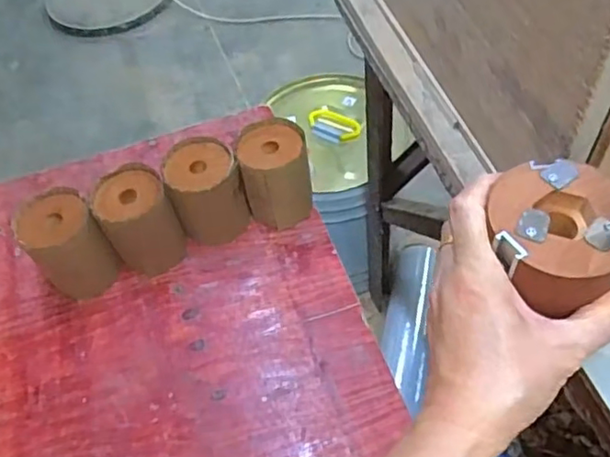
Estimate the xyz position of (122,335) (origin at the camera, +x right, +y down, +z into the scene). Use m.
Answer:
(-0.205, 0.120, 0.680)

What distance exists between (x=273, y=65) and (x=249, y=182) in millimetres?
867

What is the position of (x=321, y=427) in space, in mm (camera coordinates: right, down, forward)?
(16, 201, 610)

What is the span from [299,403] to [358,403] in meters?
0.06

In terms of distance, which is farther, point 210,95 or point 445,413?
point 210,95

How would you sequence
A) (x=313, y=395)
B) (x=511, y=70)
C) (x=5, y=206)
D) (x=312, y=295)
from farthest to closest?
(x=5, y=206) > (x=312, y=295) > (x=313, y=395) > (x=511, y=70)

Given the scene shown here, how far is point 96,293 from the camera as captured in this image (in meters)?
0.70

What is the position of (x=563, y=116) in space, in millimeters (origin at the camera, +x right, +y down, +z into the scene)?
(149, -65, 349)

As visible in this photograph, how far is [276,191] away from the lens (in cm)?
68.9

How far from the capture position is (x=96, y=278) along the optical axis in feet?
2.25

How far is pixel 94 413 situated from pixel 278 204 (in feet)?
0.99

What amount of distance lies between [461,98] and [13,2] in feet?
4.86

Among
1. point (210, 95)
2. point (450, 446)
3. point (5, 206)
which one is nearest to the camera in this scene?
point (450, 446)

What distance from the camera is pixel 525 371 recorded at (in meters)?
0.31

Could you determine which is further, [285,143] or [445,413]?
[285,143]

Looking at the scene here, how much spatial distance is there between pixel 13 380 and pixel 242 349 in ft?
0.82

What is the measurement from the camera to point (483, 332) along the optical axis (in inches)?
12.34

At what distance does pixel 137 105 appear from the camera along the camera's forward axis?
4.603 feet

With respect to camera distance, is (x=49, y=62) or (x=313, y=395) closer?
(x=313, y=395)

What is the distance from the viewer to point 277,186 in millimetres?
686

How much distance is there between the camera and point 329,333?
0.66m

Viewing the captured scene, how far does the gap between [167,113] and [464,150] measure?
1.04 meters

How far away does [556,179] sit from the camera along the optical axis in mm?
334
